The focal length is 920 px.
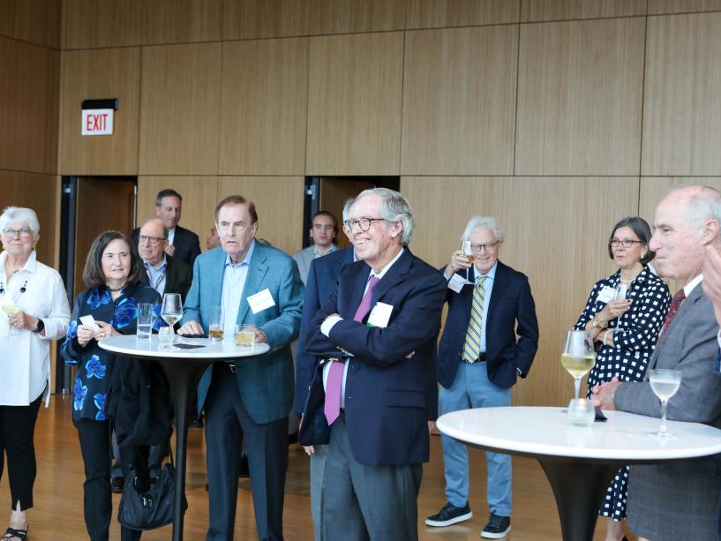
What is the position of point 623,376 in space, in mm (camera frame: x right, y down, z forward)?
(1264, 509, 4431)

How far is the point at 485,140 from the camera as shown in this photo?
300 inches

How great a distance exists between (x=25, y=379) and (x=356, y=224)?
213 centimetres

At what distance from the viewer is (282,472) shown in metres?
4.22

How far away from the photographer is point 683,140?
698cm

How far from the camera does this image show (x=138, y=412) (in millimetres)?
4002

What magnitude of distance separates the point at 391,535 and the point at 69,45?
760 centimetres

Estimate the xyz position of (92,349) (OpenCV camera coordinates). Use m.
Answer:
(-1.21, 0.35, 4.16)

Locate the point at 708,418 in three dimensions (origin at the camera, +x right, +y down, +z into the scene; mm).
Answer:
(954, 407, 2529)

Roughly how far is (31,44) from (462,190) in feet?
15.0

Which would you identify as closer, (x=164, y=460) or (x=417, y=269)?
(x=417, y=269)

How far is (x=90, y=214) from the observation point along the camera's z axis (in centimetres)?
951

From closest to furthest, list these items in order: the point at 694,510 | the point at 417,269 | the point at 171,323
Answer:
the point at 694,510
the point at 417,269
the point at 171,323

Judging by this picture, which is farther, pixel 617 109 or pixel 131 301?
pixel 617 109

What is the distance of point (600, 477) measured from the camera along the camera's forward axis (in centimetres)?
245

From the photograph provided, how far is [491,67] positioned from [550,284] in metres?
1.85

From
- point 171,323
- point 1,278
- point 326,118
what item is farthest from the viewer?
point 326,118

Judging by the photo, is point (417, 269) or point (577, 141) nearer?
point (417, 269)

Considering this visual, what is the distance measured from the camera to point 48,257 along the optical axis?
9.34 metres

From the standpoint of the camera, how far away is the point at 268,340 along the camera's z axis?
3.97m

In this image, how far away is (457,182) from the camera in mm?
7721

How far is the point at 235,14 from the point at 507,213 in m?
3.22

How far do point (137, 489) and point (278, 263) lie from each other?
118 centimetres
